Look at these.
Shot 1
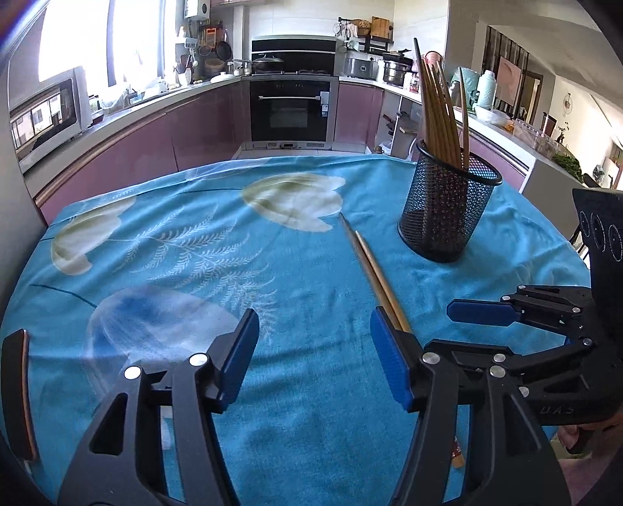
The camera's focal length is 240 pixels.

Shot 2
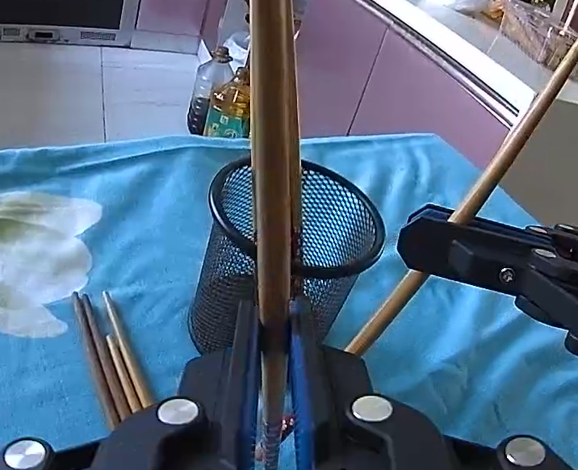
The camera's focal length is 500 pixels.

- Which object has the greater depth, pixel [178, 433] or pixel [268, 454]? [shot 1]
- pixel [268, 454]
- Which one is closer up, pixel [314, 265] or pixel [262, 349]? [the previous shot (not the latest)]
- pixel [262, 349]
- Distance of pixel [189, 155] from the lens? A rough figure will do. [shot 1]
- 107 centimeters
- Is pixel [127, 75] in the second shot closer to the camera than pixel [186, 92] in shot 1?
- nope
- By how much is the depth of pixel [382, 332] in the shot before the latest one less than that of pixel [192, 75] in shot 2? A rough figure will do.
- 212 centimeters
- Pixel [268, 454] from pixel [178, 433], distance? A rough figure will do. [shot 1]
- 9 centimeters
